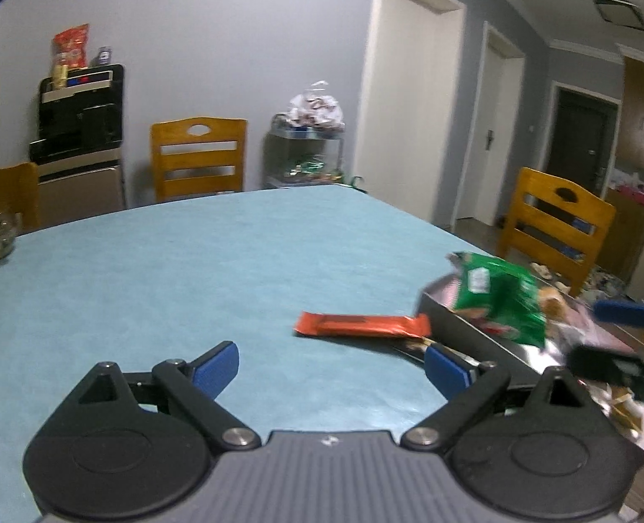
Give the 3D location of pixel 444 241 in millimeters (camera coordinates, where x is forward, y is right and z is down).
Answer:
(539, 226, -38)

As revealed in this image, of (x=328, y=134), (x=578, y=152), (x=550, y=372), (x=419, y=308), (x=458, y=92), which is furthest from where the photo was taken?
(x=578, y=152)

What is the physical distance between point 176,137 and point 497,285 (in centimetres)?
130.9

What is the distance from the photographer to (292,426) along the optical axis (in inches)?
7.81

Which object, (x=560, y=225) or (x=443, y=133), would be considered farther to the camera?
(x=443, y=133)

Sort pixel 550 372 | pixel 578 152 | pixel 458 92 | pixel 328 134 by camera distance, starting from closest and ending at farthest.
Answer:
pixel 550 372, pixel 328 134, pixel 458 92, pixel 578 152

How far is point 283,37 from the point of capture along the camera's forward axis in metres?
1.27

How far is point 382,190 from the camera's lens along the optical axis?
2.25 m

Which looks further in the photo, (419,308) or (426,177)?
(426,177)

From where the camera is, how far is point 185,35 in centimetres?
103.2

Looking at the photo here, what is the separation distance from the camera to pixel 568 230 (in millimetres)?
865

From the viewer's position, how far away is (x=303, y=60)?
54.63 inches

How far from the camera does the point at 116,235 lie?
0.43 meters

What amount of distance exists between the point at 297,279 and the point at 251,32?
143.8 centimetres

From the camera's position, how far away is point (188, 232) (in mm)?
468

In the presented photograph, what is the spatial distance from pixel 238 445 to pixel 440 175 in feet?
8.47

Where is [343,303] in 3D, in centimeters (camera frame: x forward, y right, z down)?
(34.3, 2.5, 4.7)

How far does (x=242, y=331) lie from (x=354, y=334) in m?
0.11

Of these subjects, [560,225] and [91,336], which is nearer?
[91,336]

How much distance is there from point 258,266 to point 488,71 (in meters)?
3.33

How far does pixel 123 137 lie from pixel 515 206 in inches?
67.11

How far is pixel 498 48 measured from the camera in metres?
2.22

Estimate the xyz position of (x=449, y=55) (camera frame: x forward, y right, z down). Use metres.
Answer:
(1.870, 0.988, -1.621)
